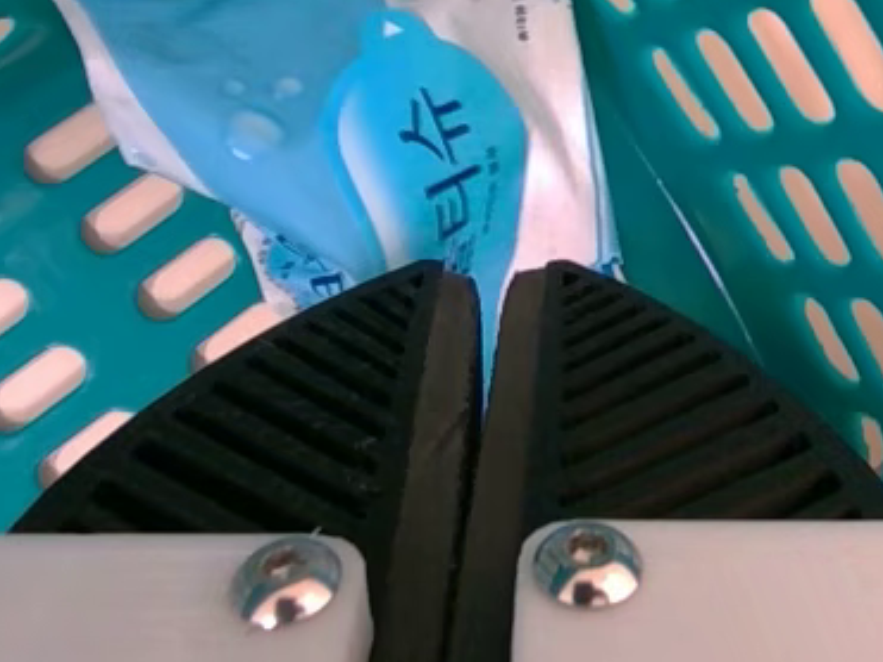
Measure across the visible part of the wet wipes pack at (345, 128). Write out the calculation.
Real span ≈ 7.8 cm
Opposite edges: (149, 171), (582, 78)
Apparent span = √((582 - 149)² + (171 - 78)²) = 443 px
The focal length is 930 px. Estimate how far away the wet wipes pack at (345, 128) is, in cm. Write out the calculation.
Distance = focal length × real span / apparent span = 930 × 7.8 / 443 = 16.4 cm
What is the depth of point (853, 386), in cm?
22.0
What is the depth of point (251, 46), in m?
0.159
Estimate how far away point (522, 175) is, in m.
0.169
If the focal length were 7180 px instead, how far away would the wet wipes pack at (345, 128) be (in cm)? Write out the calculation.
Distance = focal length × real span / apparent span = 7180 × 7.8 / 443 = 126.4 cm
